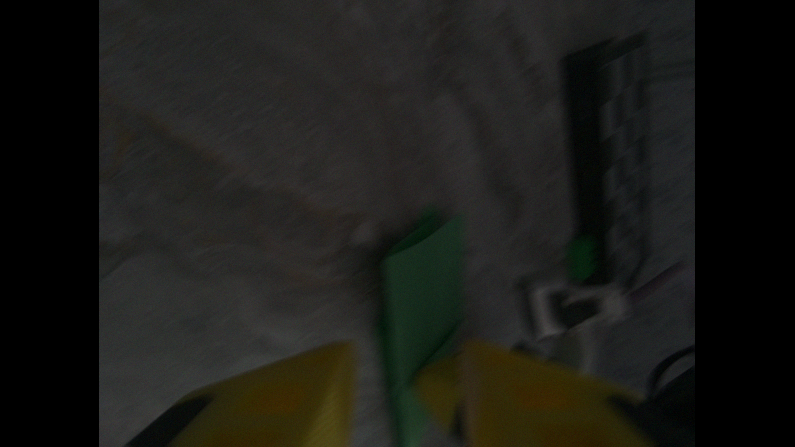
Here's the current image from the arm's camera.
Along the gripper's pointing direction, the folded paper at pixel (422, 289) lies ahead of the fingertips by 14.6 cm.
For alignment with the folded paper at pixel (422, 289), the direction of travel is right.
